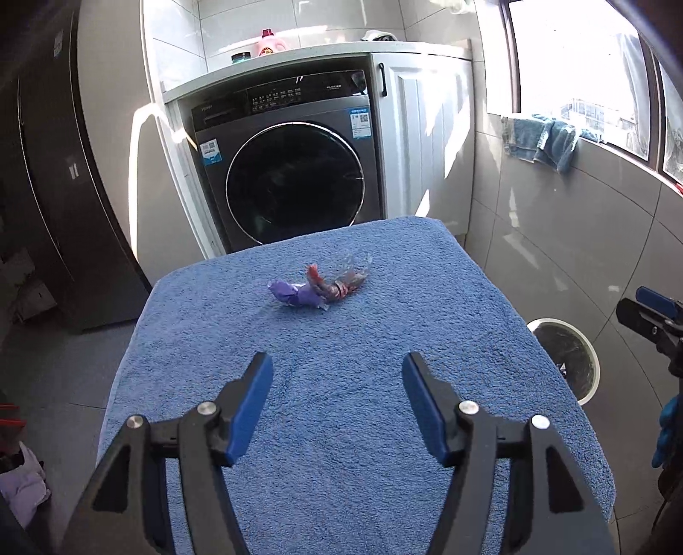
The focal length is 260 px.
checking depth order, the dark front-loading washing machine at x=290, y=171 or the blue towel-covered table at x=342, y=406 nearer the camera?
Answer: The blue towel-covered table.
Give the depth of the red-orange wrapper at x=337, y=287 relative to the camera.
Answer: Approx. 34.1 cm.
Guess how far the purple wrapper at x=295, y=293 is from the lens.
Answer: Approx. 33.5 cm.
